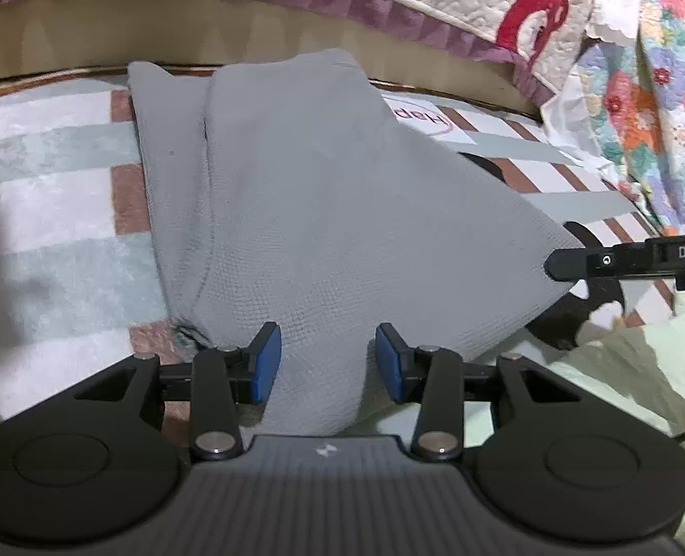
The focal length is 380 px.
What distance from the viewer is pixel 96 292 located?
17.9 centimetres

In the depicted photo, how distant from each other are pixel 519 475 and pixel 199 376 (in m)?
0.07

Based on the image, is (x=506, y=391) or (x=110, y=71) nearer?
(x=506, y=391)

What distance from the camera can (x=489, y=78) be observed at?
0.57 meters

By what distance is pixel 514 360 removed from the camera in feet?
0.31

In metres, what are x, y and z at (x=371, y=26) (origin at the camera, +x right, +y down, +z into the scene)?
(0.042, -0.324, 0.406)

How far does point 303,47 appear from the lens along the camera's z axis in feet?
1.27

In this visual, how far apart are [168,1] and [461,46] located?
1.414 feet

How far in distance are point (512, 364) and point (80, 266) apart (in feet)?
0.73

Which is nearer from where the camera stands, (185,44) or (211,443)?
(211,443)

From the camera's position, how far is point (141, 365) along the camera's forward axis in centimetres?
8.6

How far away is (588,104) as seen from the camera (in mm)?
613

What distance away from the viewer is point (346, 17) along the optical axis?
37.8 centimetres

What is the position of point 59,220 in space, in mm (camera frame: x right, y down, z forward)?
(-187, -35, 195)

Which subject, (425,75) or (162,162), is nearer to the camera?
(162,162)

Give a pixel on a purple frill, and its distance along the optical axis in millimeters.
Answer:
(415,30), 437 millimeters

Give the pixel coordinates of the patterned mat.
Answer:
(41, 215)

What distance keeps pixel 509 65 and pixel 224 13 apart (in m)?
0.51

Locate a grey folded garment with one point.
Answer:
(320, 215)

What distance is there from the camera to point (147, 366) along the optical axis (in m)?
0.09
